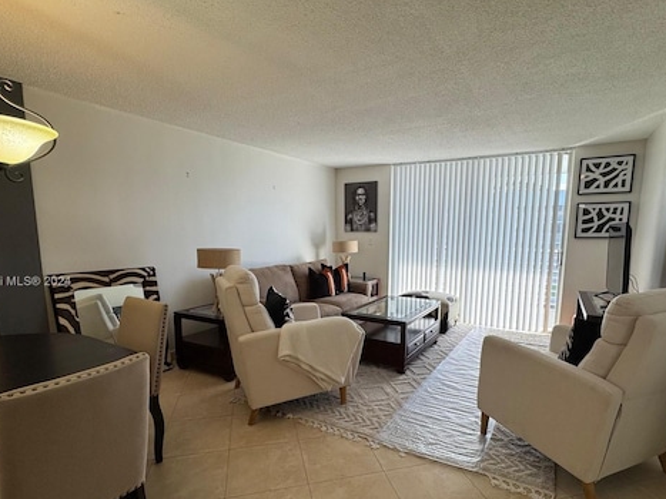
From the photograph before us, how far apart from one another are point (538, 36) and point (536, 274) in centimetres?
347

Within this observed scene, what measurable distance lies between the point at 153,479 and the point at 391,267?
444 centimetres

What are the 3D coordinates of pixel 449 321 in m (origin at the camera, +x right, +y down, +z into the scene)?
(1.55, 0.97, 4.57)

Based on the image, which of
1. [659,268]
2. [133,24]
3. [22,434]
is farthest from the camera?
[659,268]

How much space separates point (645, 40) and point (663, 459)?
7.37 feet

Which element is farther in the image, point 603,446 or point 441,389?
point 441,389

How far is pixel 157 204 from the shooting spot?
3564 millimetres

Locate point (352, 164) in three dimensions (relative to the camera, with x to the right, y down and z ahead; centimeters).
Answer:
(33, -132, 583)

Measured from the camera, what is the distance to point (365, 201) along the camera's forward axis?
5937 mm

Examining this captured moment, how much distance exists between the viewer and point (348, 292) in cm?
510

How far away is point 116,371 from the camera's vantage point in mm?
1139

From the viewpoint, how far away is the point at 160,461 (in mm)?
1986

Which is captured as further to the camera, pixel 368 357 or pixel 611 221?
pixel 611 221

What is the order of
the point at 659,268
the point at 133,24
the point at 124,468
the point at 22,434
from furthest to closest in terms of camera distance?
the point at 659,268 → the point at 133,24 → the point at 124,468 → the point at 22,434

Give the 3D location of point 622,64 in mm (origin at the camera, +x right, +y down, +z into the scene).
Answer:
(1725, -1082, 2163)

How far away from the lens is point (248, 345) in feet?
7.43

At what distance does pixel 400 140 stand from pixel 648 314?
302 centimetres

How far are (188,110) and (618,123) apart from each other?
3860mm

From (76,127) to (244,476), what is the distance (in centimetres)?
293

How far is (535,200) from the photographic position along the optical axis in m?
4.58

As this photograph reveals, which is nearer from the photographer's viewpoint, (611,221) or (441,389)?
(441,389)

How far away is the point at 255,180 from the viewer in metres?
4.63

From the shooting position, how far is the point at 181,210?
148 inches
